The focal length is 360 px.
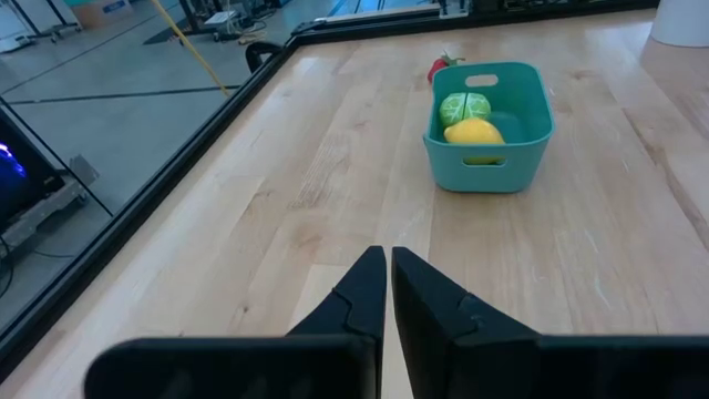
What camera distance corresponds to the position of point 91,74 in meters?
4.131

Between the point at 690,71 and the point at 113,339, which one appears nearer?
the point at 113,339

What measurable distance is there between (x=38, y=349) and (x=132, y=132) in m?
2.980

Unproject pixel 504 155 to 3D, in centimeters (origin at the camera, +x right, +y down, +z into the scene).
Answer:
(11.8, -3.8, 28.7)

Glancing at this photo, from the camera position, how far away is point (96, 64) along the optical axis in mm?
4417

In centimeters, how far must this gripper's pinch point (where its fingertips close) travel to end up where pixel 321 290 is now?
18.1

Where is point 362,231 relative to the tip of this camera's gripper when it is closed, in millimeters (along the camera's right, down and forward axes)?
(-5, 6, 210)

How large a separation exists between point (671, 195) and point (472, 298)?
31.5 cm

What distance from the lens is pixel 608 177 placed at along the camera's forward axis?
313mm

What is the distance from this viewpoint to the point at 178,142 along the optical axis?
8.223 ft

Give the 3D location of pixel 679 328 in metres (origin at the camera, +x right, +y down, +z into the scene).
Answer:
(0.193, 0.075, 0.212)

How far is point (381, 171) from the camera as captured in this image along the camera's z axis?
379 millimetres

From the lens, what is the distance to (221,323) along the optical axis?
10.78 inches

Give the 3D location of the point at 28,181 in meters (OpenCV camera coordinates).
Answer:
(-1.703, -0.111, 1.836)

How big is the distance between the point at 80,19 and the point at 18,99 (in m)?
2.073

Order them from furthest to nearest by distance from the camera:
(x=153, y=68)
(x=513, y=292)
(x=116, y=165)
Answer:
(x=153, y=68)
(x=116, y=165)
(x=513, y=292)

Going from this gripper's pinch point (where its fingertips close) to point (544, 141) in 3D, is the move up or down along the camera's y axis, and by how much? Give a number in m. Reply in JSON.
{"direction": "up", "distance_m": 0.067}

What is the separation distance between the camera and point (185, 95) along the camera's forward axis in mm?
3147

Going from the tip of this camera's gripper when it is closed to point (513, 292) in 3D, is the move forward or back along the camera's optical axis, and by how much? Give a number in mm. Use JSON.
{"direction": "forward", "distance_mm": 140}

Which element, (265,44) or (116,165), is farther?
(116,165)

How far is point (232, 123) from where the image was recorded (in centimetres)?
52.7

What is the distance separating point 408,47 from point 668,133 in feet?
1.346

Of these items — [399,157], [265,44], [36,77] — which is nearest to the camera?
[399,157]

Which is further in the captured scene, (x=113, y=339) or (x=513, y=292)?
(x=113, y=339)

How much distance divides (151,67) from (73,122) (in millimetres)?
1162

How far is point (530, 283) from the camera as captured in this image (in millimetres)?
252

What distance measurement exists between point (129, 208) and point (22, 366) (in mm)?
159
